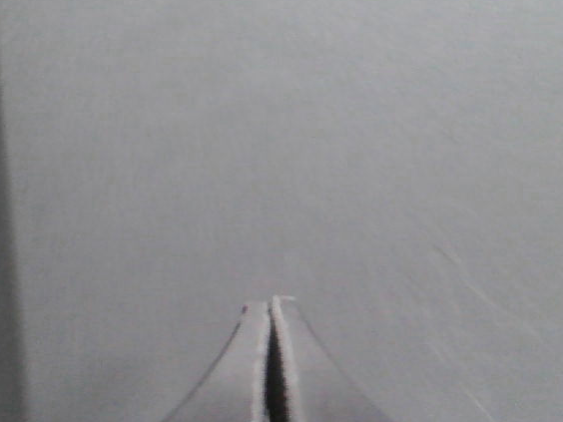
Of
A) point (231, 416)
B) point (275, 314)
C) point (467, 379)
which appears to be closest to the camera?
point (231, 416)

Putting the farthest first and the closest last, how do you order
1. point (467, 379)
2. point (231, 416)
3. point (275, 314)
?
point (467, 379) > point (275, 314) > point (231, 416)

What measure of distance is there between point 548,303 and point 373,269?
8.2cm

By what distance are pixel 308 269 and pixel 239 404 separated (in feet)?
0.48

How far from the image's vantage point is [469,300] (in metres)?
0.22

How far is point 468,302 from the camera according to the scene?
8.76 inches

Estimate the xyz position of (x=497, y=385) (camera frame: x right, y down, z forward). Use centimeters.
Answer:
(9.2, 7.4, 21.5)

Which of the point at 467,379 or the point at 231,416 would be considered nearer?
the point at 231,416

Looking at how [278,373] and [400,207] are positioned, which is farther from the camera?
[400,207]

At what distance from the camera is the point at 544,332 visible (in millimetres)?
224

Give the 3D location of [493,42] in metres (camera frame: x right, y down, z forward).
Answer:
(0.115, -0.092, 0.268)

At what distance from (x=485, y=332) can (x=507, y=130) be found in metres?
0.10

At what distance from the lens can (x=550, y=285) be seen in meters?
0.23

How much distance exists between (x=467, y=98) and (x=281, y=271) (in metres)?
0.13

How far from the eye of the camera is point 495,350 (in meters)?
0.22

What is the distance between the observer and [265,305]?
110mm

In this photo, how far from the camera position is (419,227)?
9.01 inches

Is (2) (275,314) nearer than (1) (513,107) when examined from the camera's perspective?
Yes

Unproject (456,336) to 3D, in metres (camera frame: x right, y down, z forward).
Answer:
(0.076, 0.055, 0.217)

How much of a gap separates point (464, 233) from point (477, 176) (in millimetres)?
31

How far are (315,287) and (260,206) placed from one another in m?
0.04

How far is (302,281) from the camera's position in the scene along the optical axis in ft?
0.70

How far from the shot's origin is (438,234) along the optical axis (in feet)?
0.75
